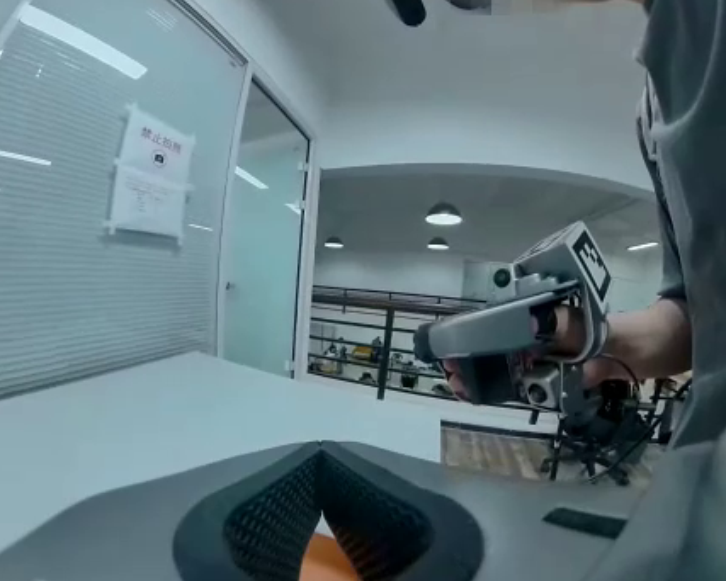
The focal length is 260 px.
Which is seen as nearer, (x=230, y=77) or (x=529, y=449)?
(x=230, y=77)

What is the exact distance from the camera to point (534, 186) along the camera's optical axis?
4.038 meters

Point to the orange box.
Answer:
[323, 568]

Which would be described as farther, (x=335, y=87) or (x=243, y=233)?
(x=335, y=87)

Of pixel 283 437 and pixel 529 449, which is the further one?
pixel 529 449

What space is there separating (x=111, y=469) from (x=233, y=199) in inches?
52.75

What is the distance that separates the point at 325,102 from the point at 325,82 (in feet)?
0.749

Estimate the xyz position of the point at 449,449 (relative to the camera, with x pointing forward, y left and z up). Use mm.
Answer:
(1609, -644, -1104)

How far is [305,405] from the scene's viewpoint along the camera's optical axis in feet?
2.176

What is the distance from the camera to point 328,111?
2187 mm

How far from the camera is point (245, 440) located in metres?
0.456

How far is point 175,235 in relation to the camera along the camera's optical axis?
34.74 inches

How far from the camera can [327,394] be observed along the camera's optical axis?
0.747 meters

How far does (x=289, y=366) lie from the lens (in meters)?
2.145

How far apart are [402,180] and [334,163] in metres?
2.383

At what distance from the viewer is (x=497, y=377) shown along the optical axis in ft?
0.680

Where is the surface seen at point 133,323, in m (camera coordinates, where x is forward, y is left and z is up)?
(0.718, 0.843, -0.113)

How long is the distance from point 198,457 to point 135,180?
93.5 centimetres
